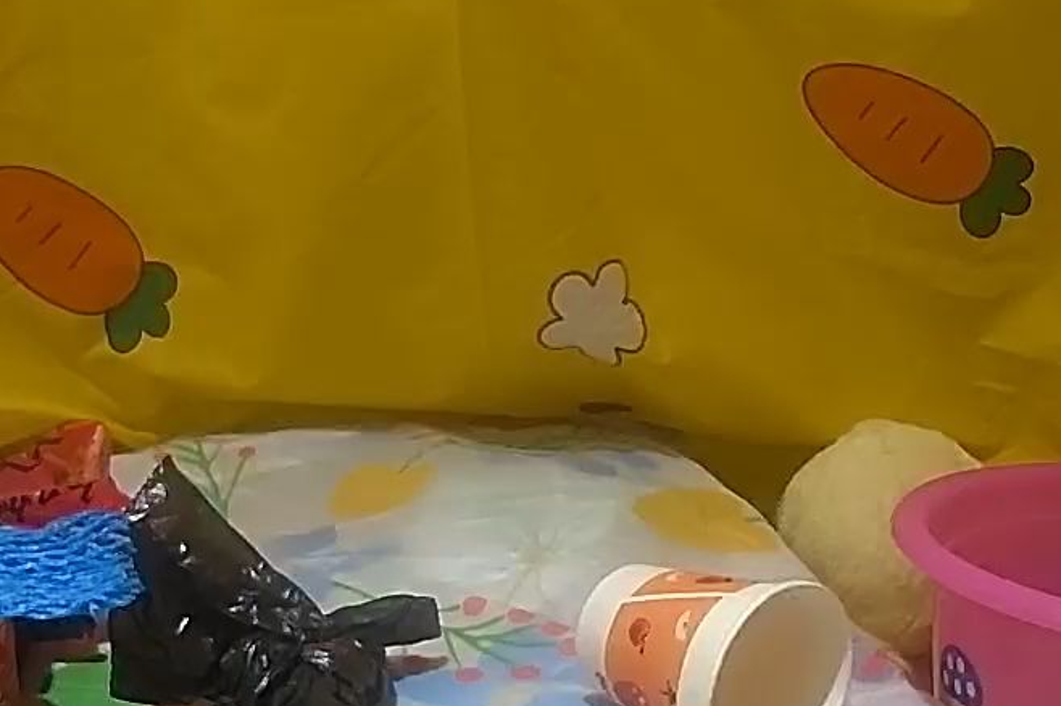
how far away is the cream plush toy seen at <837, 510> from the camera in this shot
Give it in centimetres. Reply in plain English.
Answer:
55.7 centimeters.
